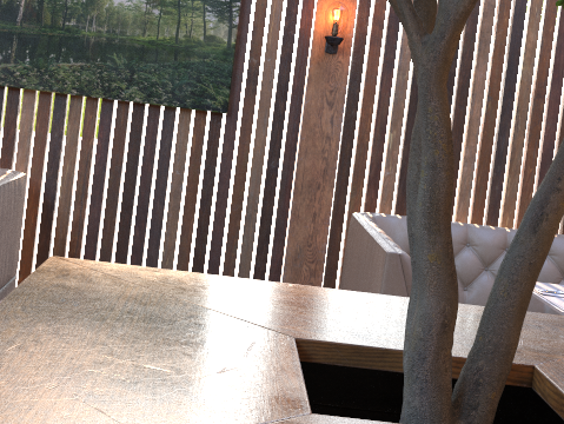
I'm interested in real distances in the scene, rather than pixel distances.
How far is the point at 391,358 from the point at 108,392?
0.76 metres

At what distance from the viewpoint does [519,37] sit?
642cm

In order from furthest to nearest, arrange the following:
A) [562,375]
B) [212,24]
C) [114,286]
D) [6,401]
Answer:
1. [212,24]
2. [114,286]
3. [562,375]
4. [6,401]

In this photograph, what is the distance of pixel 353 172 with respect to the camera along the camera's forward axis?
6472 millimetres

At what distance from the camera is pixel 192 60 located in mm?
6281

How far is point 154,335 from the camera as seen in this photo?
2100 mm

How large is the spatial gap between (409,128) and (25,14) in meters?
2.45

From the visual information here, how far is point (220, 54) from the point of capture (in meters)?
6.28

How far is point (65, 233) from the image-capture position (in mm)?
6443

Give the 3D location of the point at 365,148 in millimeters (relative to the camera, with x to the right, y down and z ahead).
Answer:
(518, -393, 6459)

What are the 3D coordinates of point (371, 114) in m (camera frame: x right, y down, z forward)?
(0.55, -0.60, 6.44)

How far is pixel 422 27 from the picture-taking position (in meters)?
1.81

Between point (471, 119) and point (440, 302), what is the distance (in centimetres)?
473

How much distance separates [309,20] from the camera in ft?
20.8

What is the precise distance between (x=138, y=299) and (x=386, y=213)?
422cm

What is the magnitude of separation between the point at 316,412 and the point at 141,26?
4.02 meters

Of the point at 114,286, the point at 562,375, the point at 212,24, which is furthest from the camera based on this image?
the point at 212,24

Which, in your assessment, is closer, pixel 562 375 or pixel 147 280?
pixel 562 375

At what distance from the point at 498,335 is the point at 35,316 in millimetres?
915

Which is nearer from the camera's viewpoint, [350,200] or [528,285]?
[528,285]

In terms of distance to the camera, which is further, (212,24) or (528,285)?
(212,24)

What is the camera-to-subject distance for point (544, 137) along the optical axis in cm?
650

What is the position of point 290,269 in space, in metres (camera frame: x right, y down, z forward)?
(0.05, 0.35, 6.52)
